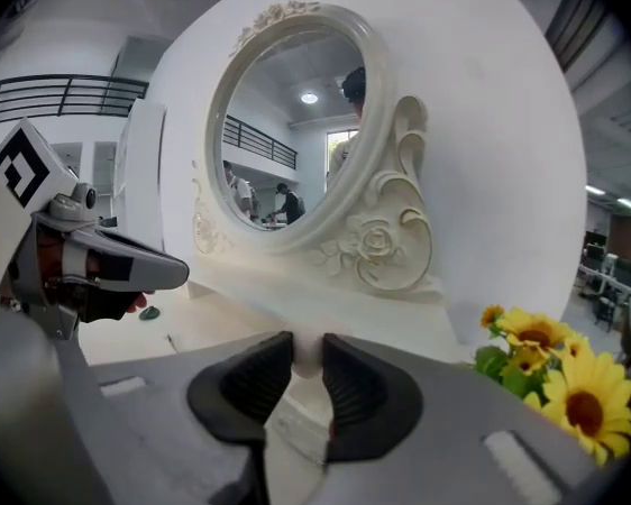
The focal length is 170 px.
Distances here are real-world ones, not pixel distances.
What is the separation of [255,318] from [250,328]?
0.037 m

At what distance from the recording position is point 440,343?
15.6 centimetres

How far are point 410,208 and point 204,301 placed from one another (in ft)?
1.668

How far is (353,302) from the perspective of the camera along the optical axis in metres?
0.263

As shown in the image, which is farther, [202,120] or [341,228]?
[202,120]

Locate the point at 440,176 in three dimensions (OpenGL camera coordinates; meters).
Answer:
(0.191, 0.115, -0.213)

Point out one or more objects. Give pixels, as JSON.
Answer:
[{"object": "sponge", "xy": [308, 358]}]

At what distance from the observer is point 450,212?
0.712 ft

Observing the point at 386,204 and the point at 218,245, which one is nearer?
the point at 386,204

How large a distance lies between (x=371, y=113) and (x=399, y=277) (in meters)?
0.256

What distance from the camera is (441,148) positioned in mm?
202

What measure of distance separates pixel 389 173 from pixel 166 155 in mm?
1292

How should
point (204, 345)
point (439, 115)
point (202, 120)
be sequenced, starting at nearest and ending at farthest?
point (439, 115)
point (204, 345)
point (202, 120)

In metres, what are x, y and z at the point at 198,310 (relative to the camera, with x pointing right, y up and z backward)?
(-0.289, -0.144, -0.355)

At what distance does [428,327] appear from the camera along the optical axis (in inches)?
7.45

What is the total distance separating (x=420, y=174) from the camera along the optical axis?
221mm

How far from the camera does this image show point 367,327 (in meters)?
0.200

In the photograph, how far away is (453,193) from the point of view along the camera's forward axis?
21.0 centimetres
